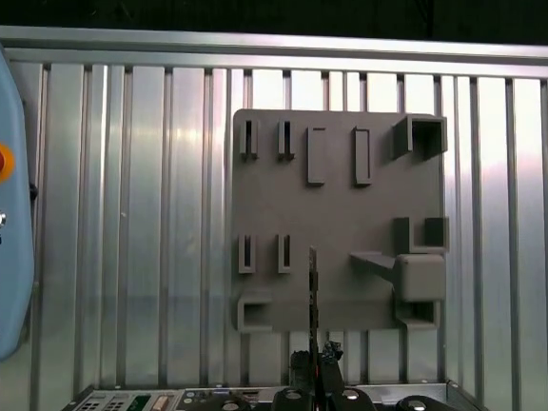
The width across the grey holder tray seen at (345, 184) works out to 20.1 cm.
